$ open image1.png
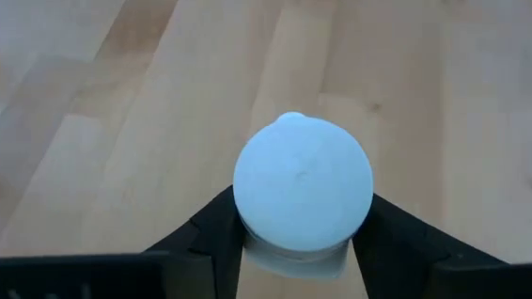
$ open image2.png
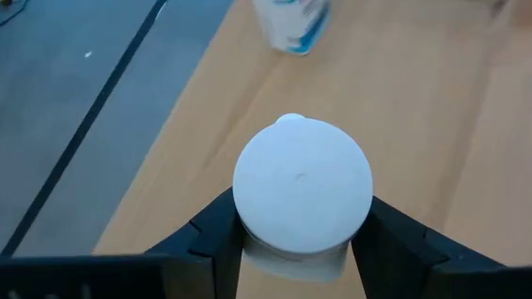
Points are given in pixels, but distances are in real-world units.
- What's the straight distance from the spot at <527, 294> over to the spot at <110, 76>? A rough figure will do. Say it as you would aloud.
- one hundred ninety-six centimetres
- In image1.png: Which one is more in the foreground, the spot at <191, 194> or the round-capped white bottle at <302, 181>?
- the round-capped white bottle at <302, 181>
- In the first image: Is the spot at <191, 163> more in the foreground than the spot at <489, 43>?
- yes
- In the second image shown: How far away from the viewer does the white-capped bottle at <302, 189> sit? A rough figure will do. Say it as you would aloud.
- eight centimetres
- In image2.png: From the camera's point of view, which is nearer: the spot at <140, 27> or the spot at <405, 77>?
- the spot at <405, 77>
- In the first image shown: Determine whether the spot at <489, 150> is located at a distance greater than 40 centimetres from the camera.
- no
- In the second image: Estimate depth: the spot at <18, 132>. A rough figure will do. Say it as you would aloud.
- one hundred seventy-five centimetres
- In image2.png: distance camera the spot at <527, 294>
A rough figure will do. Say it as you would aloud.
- four centimetres
